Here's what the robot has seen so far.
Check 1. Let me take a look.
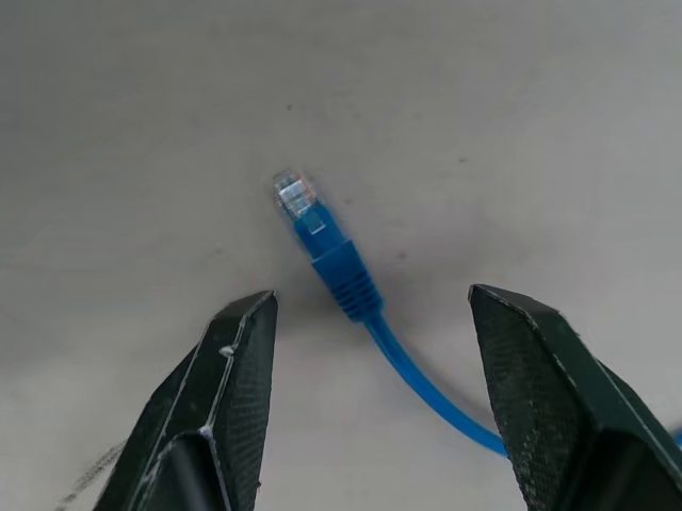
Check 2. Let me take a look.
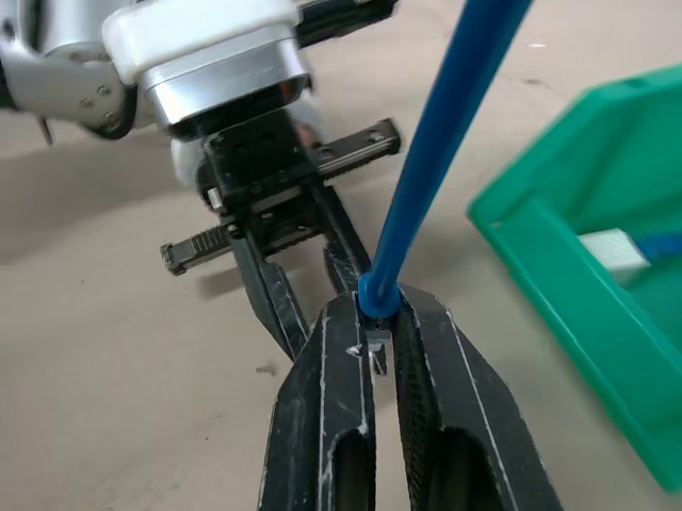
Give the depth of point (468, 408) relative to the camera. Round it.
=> That's 6 cm.
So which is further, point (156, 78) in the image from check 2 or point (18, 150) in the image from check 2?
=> That would be point (18, 150) in the image from check 2.
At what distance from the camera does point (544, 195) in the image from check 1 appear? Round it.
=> That's 11 cm.
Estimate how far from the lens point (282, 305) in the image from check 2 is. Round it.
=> It's about 14 cm away.
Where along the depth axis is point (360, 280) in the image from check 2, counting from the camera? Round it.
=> 9 cm, roughly.
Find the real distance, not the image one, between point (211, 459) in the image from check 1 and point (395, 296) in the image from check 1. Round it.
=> I get 6 cm.
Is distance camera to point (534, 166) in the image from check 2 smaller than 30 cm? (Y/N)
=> Y
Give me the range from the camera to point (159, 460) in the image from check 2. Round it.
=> 15 cm.
